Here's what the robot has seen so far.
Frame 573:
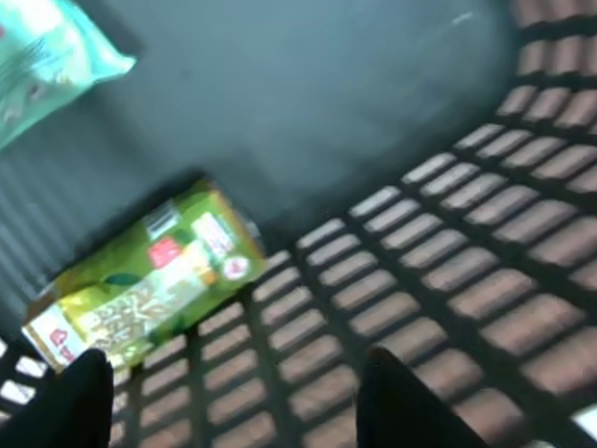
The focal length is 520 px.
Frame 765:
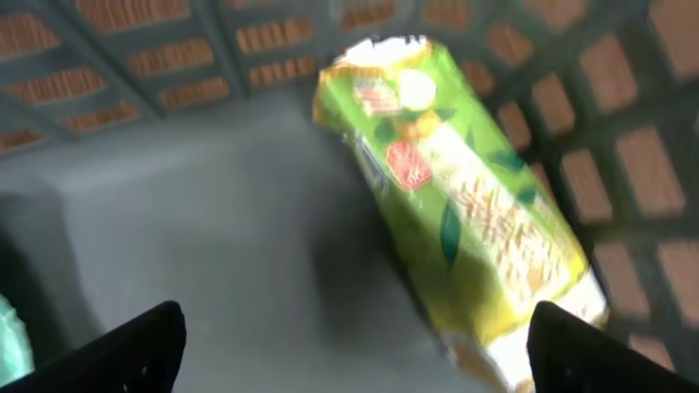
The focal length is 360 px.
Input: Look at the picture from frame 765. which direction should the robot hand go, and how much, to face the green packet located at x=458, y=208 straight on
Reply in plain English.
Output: That's 4.0 cm to the right and 1.2 cm up.
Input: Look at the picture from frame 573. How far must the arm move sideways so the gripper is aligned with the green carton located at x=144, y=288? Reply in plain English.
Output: It's 4.3 cm to the left.
